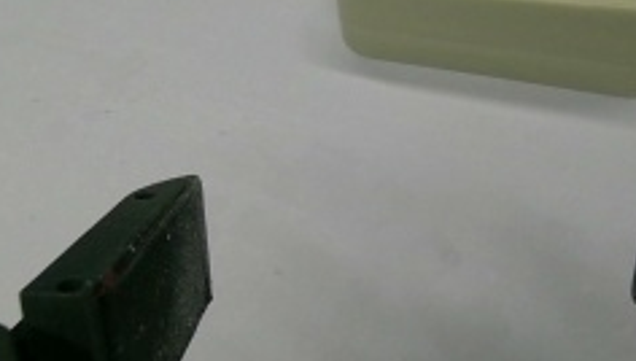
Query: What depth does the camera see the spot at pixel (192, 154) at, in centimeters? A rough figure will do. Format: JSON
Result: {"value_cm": 21}
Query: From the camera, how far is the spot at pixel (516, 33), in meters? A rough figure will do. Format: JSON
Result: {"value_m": 0.18}
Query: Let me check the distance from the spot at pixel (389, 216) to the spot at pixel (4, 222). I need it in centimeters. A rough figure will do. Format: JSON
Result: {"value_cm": 14}
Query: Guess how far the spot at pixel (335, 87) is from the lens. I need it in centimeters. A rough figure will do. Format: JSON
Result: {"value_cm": 21}
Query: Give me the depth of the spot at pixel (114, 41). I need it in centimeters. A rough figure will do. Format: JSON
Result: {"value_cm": 26}
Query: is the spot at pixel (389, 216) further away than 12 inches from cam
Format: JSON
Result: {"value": false}
